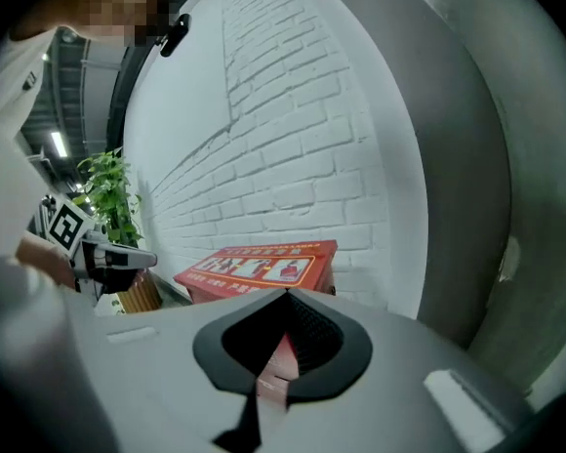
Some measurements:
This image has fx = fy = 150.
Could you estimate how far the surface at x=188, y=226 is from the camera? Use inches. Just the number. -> 26.7
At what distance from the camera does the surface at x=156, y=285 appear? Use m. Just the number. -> 1.415
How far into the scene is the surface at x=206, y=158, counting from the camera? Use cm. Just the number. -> 48.8
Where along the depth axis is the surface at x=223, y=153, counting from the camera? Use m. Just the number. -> 0.439
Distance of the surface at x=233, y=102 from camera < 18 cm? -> no
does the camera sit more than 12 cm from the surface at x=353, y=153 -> yes
